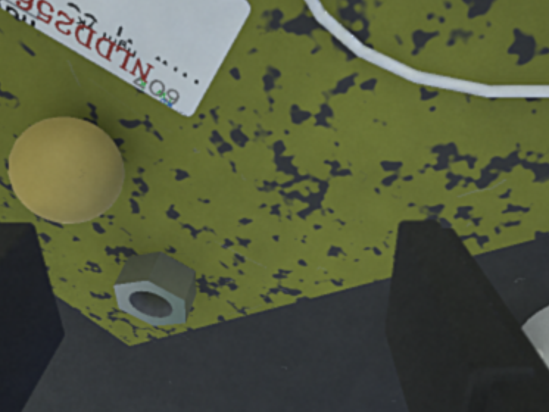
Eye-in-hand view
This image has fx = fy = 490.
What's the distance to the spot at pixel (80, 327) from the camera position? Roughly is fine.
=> 34 cm
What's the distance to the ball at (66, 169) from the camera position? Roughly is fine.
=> 18 cm
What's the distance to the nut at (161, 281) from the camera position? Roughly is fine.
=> 25 cm
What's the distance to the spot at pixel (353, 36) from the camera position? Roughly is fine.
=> 16 cm
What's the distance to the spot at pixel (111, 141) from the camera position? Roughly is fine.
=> 20 cm
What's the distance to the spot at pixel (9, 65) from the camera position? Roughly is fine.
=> 20 cm
